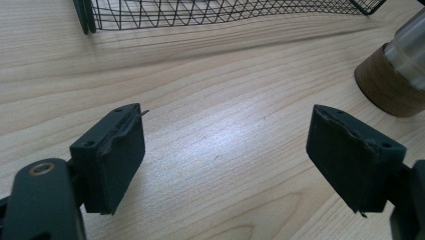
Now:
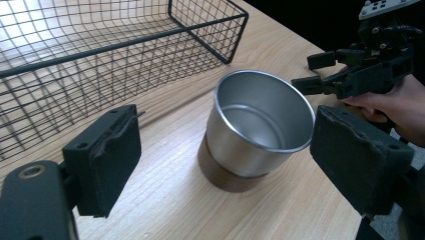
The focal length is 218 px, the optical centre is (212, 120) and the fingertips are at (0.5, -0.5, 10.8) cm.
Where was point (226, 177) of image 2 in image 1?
[399, 91]
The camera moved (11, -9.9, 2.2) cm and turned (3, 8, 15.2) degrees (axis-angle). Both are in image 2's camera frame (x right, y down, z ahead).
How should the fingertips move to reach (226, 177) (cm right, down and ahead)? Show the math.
In image 1: (399, 91)
Lens distortion: small
Without the rotation = (399, 91) rotated by (-3, -8, -15.2) degrees = (340, 66)
Parallax in x = 340 − 226 = 114 px
Pixels from centre = 340 − 212 = 128 px
Depth = (focal length × move right − pixels from centre × move ahead) / parallax = (218 × 11 − 128 × 2.2) / 114 = (2398 − 281.6) / 114 = 2116.4 / 114 = 18.6 cm
Right of the camera = (x − centre x) × depth / focal length = (226 − 212) × 18.6 / 218 = 1.2 cm
Down from the camera = (y − centre y) × depth / focal length = (177 − 120) × 18.6 / 218 = 4.9 cm
From the fingertips = (right, down, depth) − fingertips = (1.2, 4.9, 18.6) − (0.5, -0.5, 10.8) = (0.7, 5.4, 7.8) cm
Is that point where the fingertips would close? no
